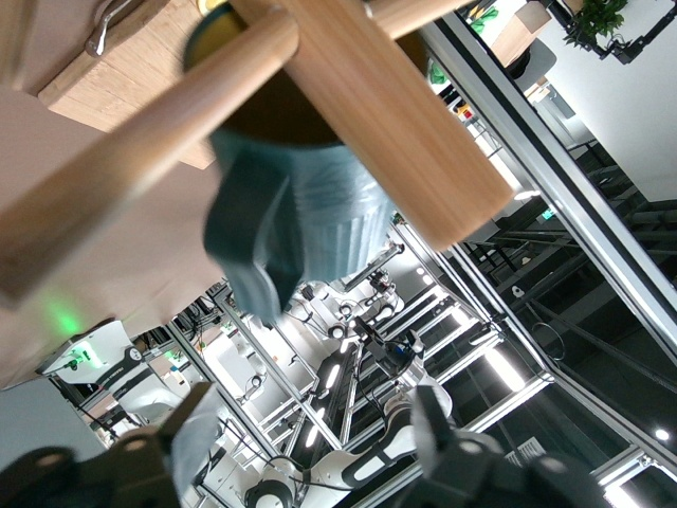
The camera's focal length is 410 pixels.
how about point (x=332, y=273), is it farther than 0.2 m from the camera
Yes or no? no
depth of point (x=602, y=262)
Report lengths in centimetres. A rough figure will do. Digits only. 49
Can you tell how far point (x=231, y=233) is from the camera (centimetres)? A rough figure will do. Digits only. 12
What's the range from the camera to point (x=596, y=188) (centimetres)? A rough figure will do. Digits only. 48
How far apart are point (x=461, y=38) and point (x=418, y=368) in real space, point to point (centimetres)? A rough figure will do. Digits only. 82
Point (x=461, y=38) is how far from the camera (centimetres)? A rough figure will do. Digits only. 48
